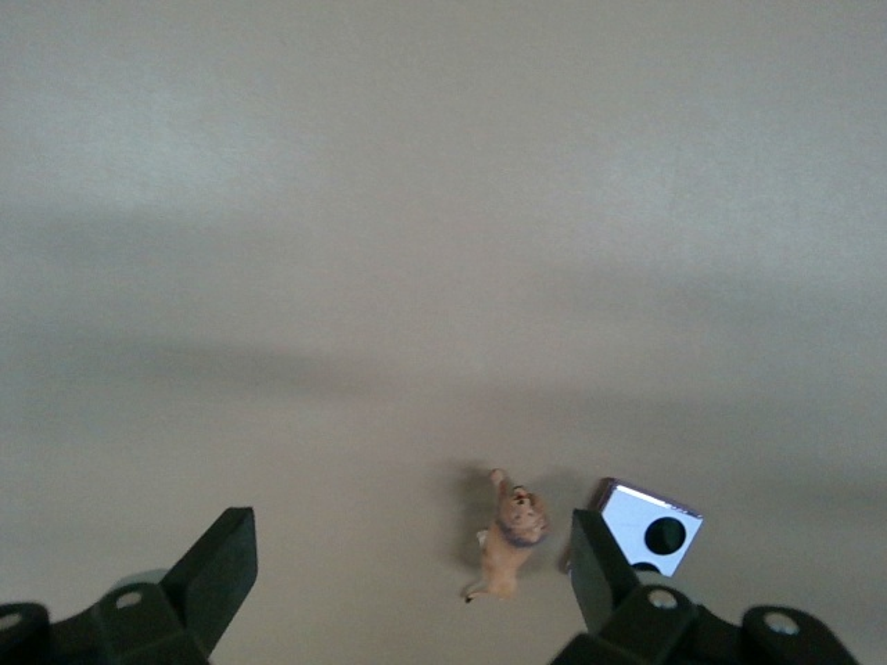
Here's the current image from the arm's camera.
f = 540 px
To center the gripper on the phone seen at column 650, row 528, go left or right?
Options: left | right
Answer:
right
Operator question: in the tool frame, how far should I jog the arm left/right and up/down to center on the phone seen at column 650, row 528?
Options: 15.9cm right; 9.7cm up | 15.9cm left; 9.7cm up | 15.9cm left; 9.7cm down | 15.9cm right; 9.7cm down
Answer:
15.9cm right; 9.7cm down
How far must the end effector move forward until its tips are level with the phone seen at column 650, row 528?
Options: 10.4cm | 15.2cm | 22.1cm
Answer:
22.1cm
